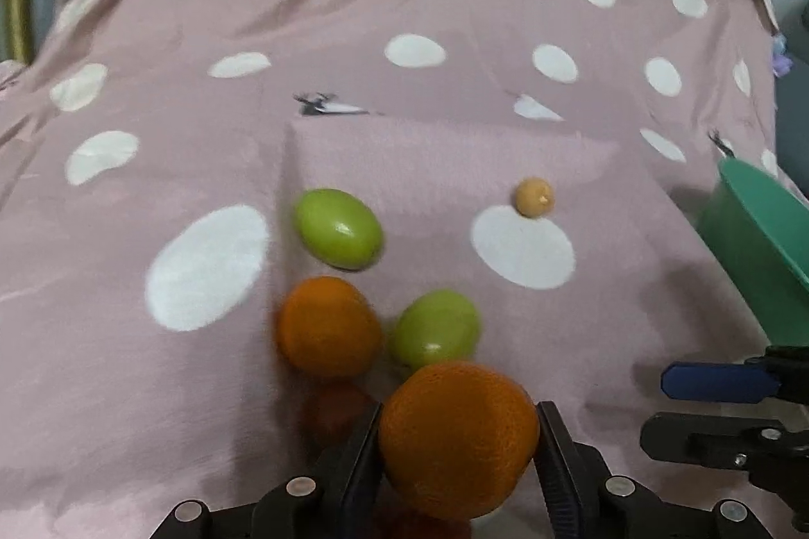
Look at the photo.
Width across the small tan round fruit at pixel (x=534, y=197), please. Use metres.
0.028 metres
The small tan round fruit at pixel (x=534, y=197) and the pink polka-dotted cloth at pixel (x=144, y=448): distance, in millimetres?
I get 254 millimetres.
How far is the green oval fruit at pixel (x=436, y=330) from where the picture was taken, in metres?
Approximately 0.155 metres.
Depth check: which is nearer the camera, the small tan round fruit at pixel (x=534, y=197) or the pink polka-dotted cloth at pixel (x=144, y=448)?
Going with the pink polka-dotted cloth.
